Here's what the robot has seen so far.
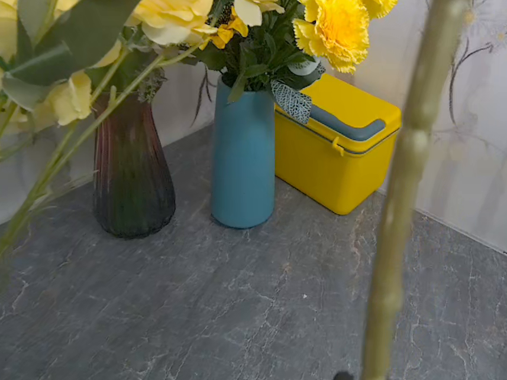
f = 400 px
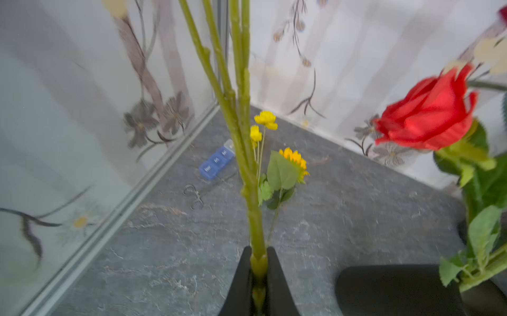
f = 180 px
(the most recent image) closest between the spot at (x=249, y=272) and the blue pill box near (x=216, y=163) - The spot at (x=249, y=272)
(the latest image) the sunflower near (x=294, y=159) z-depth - 42.3 cm
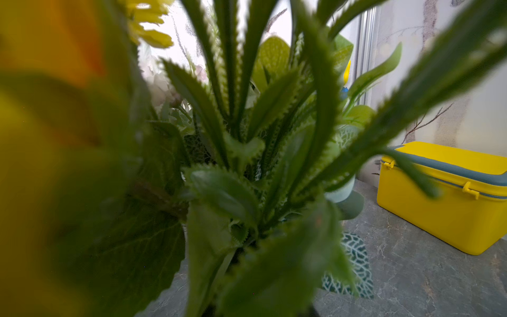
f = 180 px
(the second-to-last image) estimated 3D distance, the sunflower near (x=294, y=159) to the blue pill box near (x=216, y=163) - 18.6 cm
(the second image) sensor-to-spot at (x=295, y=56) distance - 47.5 cm
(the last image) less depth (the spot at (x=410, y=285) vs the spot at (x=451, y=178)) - The spot at (x=410, y=285)
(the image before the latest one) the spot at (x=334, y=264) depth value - 36.8 cm
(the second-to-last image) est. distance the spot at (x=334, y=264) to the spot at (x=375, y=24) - 48.4 cm
